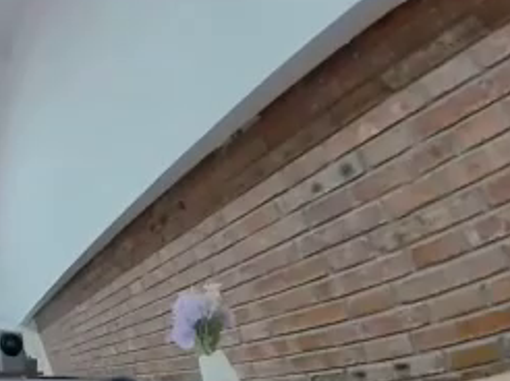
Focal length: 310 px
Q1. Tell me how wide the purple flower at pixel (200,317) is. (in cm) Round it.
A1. Approx. 11 centimeters.

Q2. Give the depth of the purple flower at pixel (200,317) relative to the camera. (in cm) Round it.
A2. Approx. 57 centimeters.

